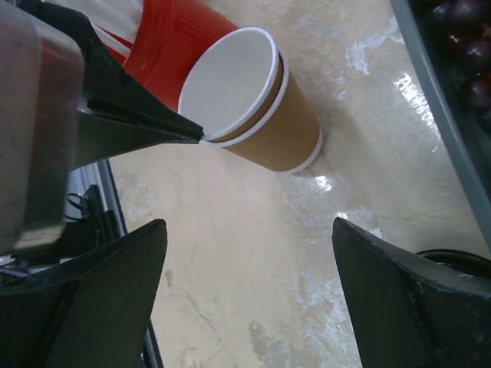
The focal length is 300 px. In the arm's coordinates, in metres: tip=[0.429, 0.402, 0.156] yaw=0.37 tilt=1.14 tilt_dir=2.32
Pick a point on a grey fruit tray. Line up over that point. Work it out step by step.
Grey fruit tray: pixel (468, 143)
Going straight down, the gripper lands at: (352, 226)
Gap right in the image ≈ 0.088 m
Gap up in the image ≈ 0.044 m
Image right, in the arm's axes = (cos(yaw), sin(yaw)) = (cos(0.37), sin(0.37)) = (0.932, 0.362)
Image up, in the arm's axes = (-sin(yaw), cos(yaw)) = (-0.362, 0.932)
Move = gap right × image right + gap up × image up = 0.088 × (0.932, 0.362) + 0.044 × (-0.362, 0.932) = (0.066, 0.073) m
Target = tip + move = (0.429, 0.402) + (0.066, 0.073) = (0.495, 0.475) m
Length of the move = √(0.066² + 0.073²) = 0.098 m
Lined up before the move (within 0.02 m)? 0.098 ≥ 0.02, so no
